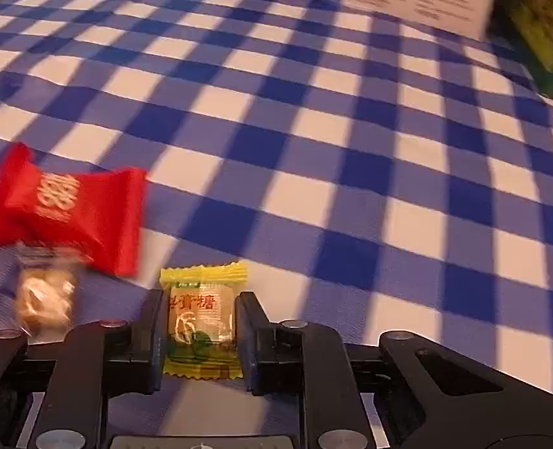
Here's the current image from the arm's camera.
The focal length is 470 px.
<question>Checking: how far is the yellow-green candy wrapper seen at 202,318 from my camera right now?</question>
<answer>Close to 5.2 in.</answer>
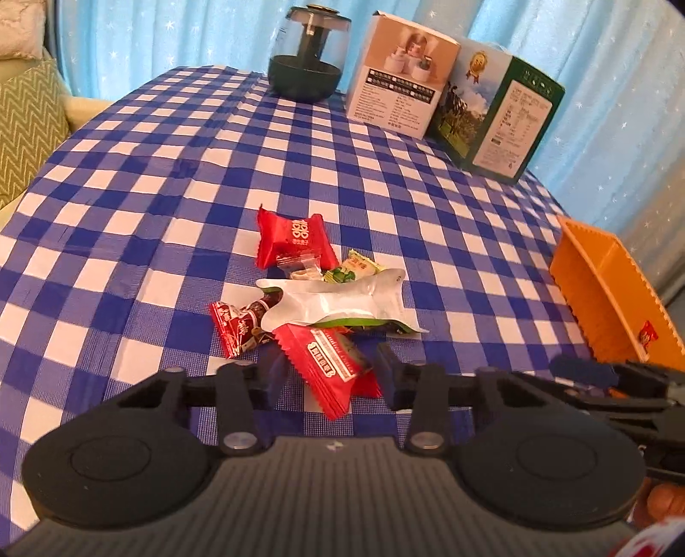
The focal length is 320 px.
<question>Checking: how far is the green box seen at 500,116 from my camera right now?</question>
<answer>Close to 14.7 in.</answer>
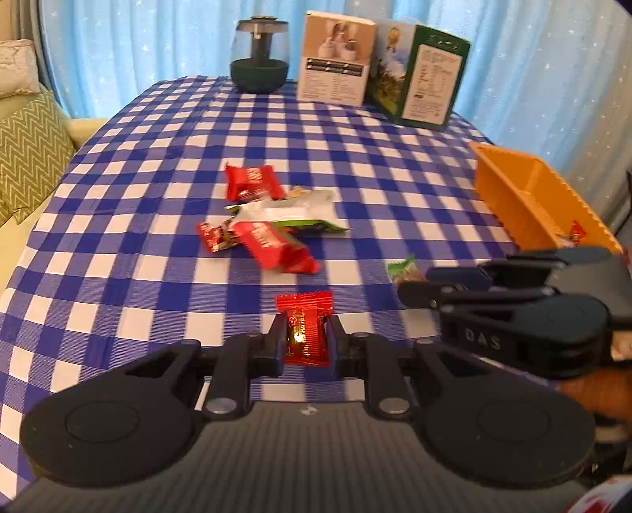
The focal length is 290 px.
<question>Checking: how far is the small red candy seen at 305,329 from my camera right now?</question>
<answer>Close to 5.7 in.</answer>
